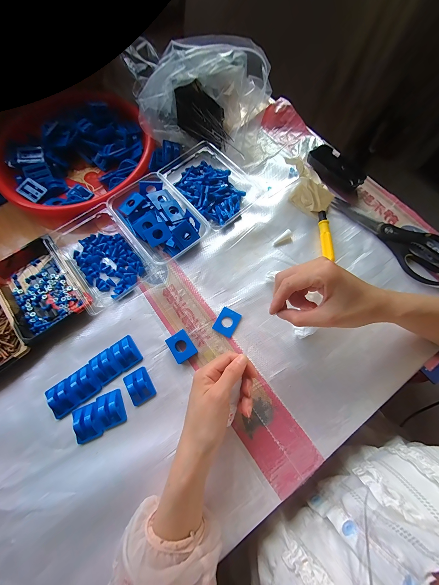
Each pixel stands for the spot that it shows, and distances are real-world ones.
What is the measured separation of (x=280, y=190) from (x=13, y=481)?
606mm

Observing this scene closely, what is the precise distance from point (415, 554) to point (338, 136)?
1.534m

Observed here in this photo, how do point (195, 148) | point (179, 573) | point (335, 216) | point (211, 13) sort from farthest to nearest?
point (211, 13) → point (195, 148) → point (335, 216) → point (179, 573)

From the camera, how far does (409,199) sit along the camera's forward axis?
143.4 centimetres

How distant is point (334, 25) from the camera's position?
89.4 cm

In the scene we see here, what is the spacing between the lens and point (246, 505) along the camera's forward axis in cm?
28.5

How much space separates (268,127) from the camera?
492 millimetres

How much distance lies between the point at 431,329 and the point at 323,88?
1.295 metres

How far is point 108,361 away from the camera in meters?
0.332

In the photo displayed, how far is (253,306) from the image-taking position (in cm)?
36.5

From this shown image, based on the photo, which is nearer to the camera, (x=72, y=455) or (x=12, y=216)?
(x=72, y=455)

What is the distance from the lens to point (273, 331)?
350 millimetres

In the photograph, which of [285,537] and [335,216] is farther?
[335,216]

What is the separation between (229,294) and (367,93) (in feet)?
4.302

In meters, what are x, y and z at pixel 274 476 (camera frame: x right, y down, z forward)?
(0.070, 0.235, 0.290)

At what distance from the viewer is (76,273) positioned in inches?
14.91

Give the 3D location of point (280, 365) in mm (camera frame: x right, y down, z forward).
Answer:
(90, 108, 335)

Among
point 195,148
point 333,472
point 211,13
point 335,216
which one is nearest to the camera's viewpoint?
point 333,472

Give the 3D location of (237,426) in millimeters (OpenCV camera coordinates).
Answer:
(25, 184, 311)

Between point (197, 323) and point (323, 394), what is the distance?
209 mm

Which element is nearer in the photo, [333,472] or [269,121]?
[333,472]

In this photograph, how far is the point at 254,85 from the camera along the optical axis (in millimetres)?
425

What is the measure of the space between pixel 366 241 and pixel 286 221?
14.3 centimetres
